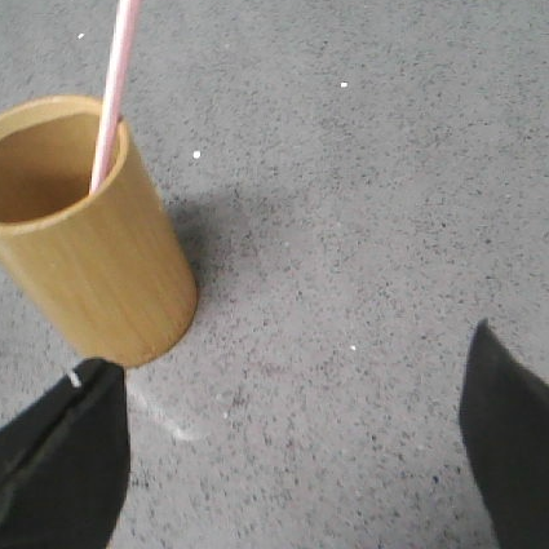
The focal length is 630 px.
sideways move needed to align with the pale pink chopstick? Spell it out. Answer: six centimetres to the left
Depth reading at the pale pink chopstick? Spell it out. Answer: twenty-three centimetres
